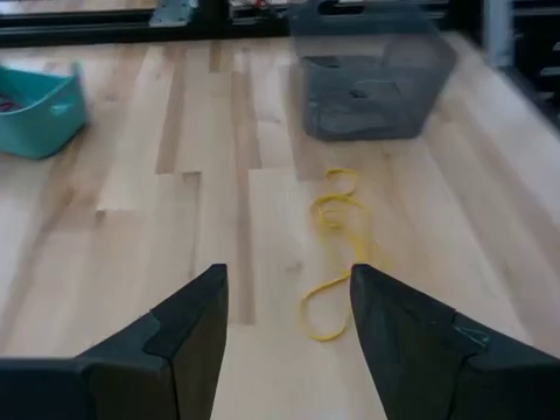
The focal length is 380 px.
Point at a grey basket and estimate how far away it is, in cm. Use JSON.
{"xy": [376, 54], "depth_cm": 49.1}
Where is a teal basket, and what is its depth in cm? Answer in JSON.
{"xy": [28, 130], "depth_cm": 33.5}
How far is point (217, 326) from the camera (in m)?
0.089
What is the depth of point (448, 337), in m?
0.064
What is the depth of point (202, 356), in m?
0.077
